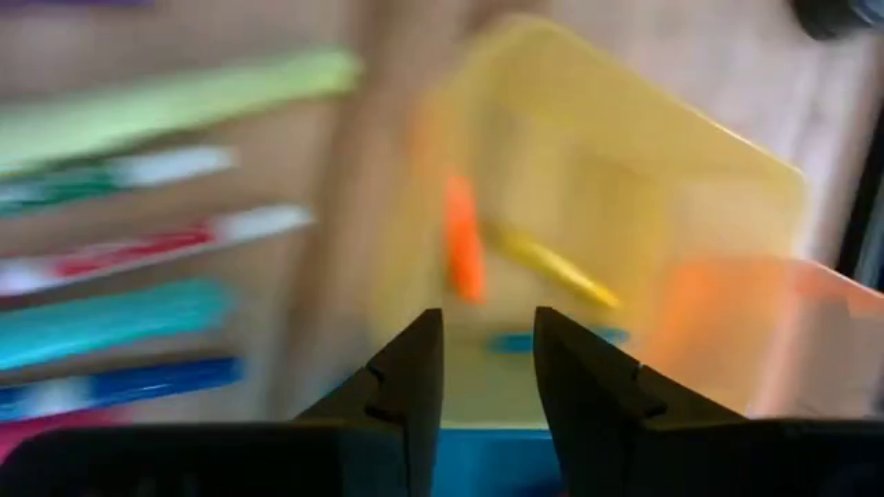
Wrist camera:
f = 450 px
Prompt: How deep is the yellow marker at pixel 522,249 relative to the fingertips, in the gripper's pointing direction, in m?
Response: 0.107 meters

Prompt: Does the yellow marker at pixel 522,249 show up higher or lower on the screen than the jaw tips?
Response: higher

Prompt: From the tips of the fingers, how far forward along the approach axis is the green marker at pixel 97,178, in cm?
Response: 4.1 centimeters

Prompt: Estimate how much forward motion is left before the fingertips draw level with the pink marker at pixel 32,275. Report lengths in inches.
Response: 1.0 inches

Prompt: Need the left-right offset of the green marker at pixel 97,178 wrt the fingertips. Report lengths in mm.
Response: 119 millimeters left

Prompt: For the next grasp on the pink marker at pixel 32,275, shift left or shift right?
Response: left

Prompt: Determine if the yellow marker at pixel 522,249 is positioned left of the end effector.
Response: no

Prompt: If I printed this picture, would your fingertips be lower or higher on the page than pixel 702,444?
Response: higher

